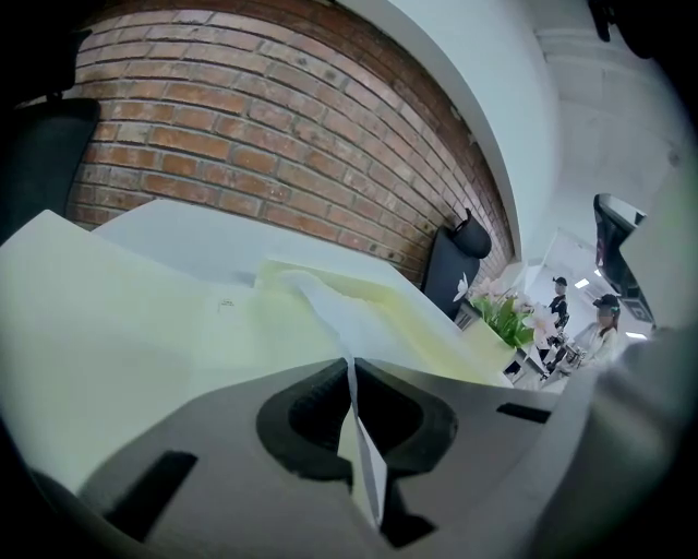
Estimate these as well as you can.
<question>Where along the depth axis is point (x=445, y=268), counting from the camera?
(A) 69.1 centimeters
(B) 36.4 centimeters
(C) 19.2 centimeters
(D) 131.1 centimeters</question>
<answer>A</answer>
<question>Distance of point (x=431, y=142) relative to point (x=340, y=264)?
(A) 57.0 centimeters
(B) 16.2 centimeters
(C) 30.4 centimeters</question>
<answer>A</answer>
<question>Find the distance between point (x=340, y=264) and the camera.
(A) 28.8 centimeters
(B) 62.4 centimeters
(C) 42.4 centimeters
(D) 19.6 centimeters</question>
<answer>C</answer>
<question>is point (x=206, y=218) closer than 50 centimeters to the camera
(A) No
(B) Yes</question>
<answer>B</answer>
